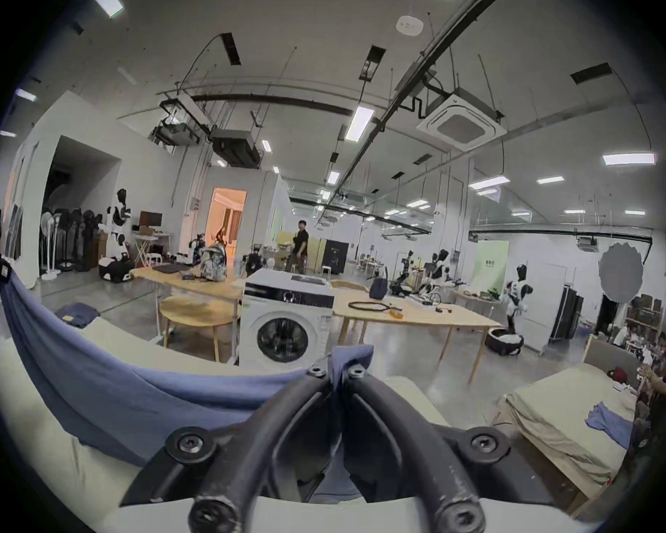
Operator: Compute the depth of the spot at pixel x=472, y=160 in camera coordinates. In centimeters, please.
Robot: Looks like 553.2 cm.
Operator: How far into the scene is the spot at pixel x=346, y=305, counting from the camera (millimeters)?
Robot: The spot at pixel x=346, y=305 sits about 1532 mm away.
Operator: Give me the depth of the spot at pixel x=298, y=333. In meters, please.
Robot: Depth: 1.345 m.
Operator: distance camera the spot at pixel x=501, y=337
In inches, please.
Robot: Somewhere near 102.2 in.
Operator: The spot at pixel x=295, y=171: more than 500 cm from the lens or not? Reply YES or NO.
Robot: YES.
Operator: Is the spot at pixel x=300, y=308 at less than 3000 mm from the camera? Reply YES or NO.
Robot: YES.
